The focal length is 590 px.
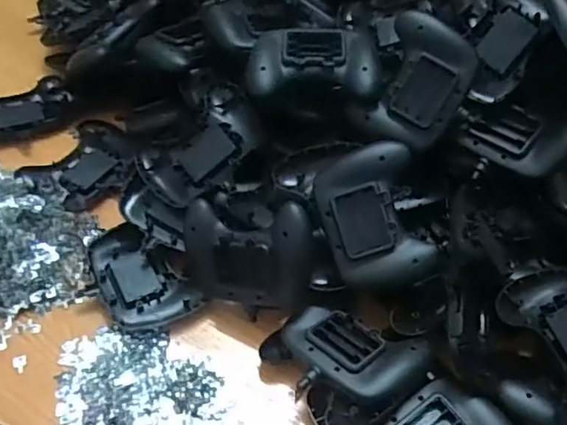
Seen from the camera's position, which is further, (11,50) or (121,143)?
(11,50)

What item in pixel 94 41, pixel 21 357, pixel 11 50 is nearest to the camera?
pixel 21 357

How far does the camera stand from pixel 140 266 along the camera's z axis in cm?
58.5

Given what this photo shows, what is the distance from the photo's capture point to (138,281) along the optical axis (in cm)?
57.4

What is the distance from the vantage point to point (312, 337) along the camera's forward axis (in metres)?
0.503

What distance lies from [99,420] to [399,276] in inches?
10.76

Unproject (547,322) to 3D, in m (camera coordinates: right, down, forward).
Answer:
(0.220, 0.091, 0.482)

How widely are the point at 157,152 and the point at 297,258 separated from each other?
198 mm

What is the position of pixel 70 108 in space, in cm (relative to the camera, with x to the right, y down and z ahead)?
(-25.5, -12.5, 72.5)

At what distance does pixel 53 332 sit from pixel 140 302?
0.264 ft

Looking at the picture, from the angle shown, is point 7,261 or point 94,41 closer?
point 7,261

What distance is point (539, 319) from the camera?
0.483 meters

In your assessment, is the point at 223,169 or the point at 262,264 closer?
the point at 262,264

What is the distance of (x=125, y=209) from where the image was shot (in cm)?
59.5

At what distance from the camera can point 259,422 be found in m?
0.499

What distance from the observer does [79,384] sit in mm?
517

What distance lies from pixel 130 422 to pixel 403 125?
34.4 centimetres

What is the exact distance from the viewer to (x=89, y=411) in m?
0.497

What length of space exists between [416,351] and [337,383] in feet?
0.241

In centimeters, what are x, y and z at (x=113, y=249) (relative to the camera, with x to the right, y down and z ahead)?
(-16.9, 3.7, 59.7)

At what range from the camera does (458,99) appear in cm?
52.4

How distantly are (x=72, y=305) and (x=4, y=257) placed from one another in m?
0.076

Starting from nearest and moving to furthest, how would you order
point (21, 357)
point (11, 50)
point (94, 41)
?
1. point (21, 357)
2. point (94, 41)
3. point (11, 50)
